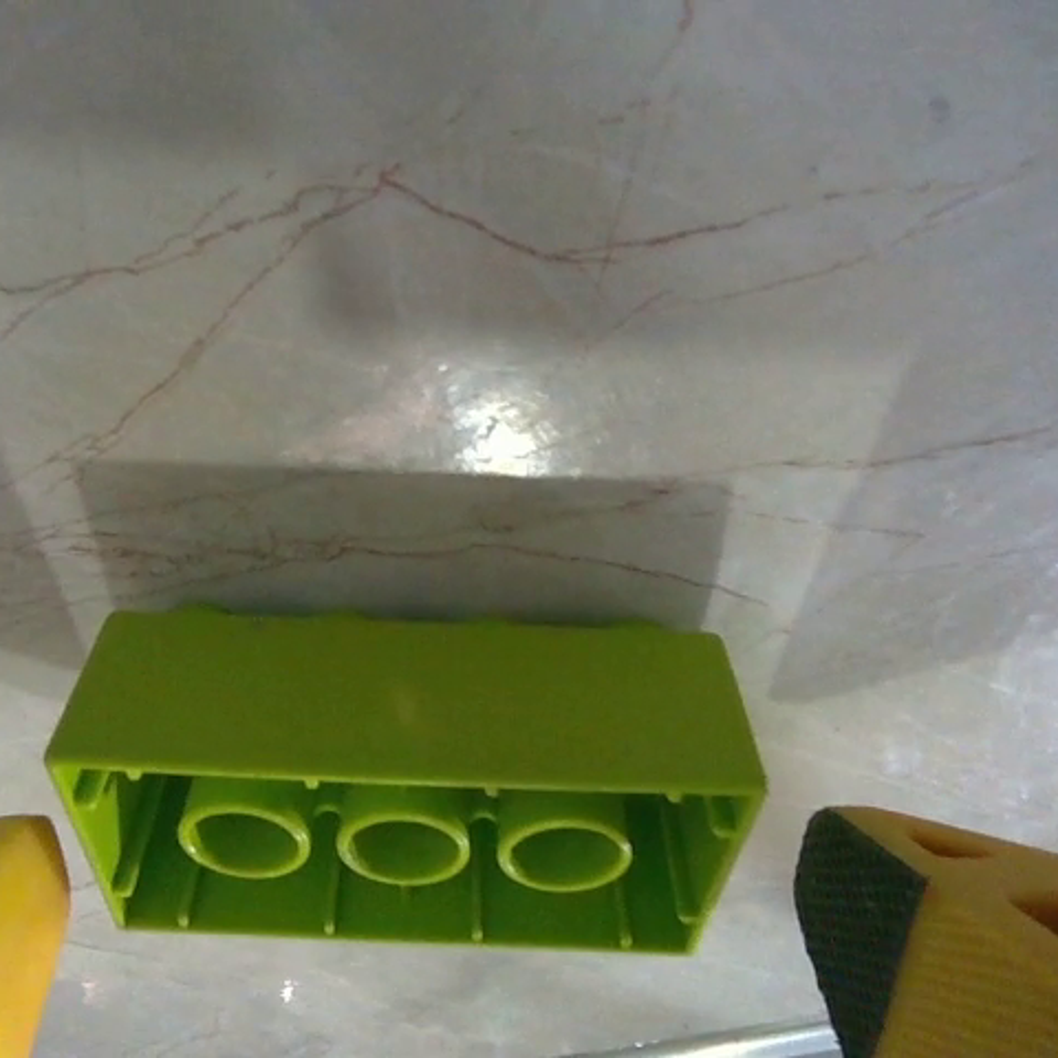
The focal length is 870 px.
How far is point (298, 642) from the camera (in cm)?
8.8
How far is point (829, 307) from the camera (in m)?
0.07
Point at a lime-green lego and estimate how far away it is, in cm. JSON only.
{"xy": [344, 776], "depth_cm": 7.5}
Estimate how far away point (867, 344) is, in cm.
7.3
